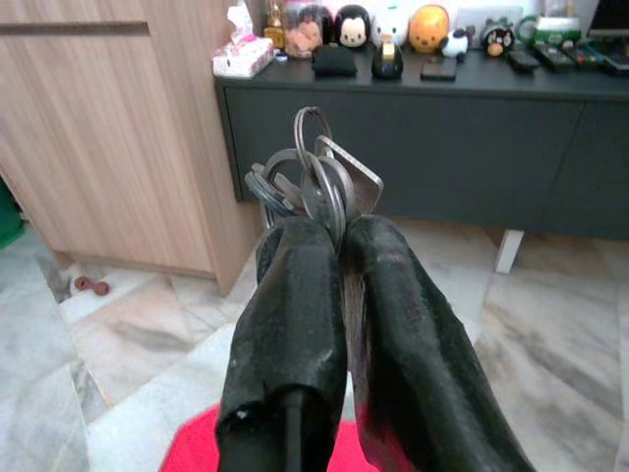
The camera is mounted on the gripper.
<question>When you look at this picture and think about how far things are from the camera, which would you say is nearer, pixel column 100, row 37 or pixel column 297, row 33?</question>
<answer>pixel column 100, row 37</answer>
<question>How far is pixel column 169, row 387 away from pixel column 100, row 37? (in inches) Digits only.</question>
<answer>29.1</answer>
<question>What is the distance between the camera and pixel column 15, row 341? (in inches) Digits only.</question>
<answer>39.8</answer>
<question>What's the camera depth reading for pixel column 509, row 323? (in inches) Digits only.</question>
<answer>39.4</answer>
